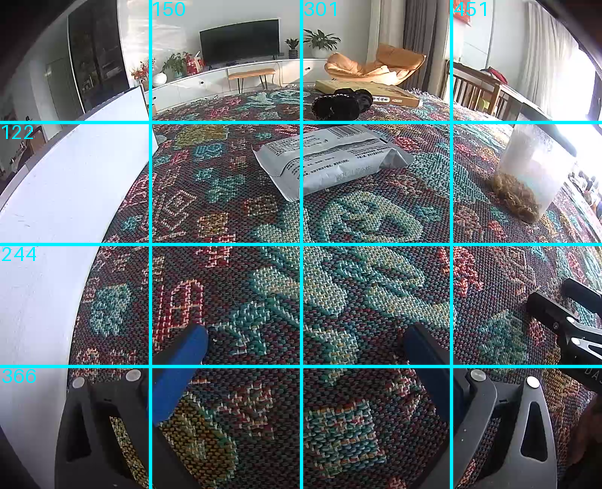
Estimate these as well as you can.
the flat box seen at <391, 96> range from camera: 33.2 cm
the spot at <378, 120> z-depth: 28.1 cm
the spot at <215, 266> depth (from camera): 13.3 cm
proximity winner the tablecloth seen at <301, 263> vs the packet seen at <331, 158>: The tablecloth
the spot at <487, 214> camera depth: 16.7 cm
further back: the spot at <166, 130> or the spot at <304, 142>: The spot at <166, 130>
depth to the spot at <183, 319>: 11.3 cm
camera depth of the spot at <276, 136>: 23.7 cm
